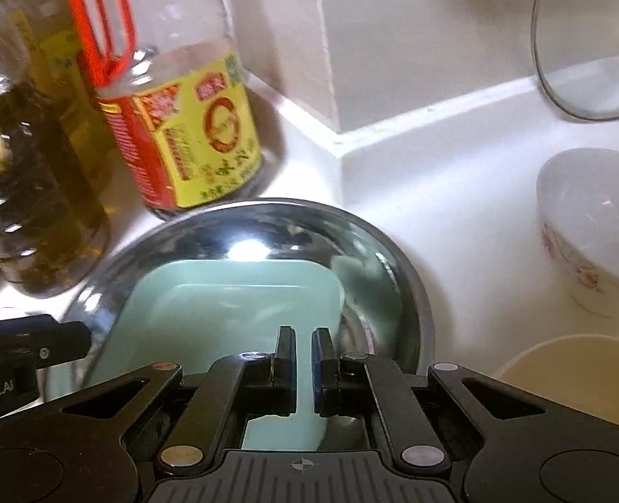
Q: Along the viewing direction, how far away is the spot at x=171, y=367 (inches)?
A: 3.5 in.
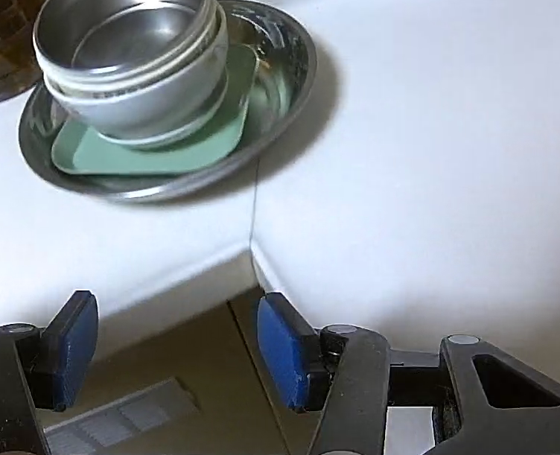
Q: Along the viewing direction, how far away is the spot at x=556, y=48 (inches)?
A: 15.2 in.
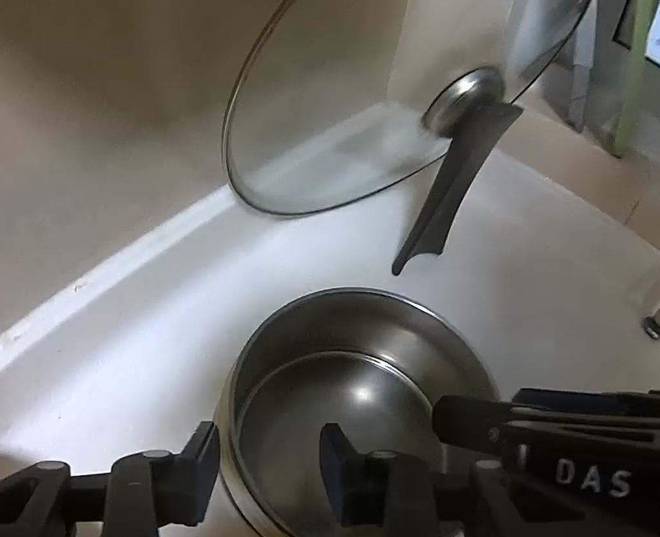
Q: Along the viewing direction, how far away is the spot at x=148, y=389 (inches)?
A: 10.6 in.
